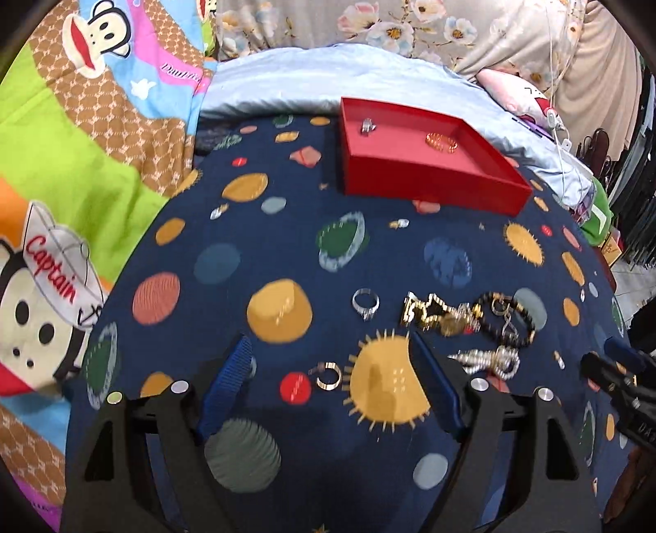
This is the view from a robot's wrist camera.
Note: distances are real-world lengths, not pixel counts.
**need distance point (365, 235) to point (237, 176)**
approximately 6.7 inches

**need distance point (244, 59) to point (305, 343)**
approximately 40.1 inches

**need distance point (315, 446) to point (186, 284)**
approximately 6.0 inches

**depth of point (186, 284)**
approximately 7.1 inches

